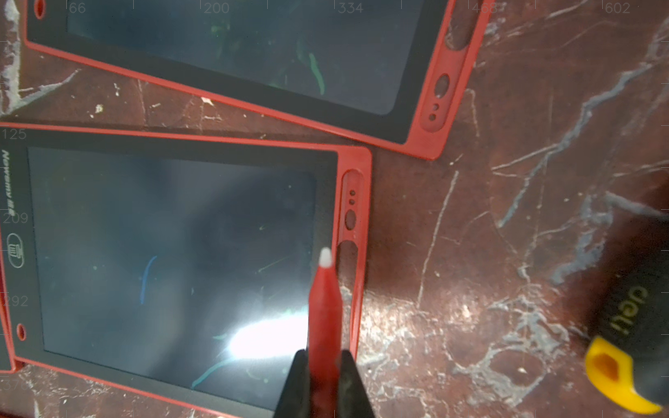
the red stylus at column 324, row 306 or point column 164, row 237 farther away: Point column 164, row 237.
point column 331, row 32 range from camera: 5 inches.
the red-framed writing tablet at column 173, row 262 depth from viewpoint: 6 inches.
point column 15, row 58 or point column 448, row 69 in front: Point column 448, row 69.
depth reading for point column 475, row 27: 4 inches.
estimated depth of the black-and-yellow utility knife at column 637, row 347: 4 inches.
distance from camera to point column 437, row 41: 4 inches.
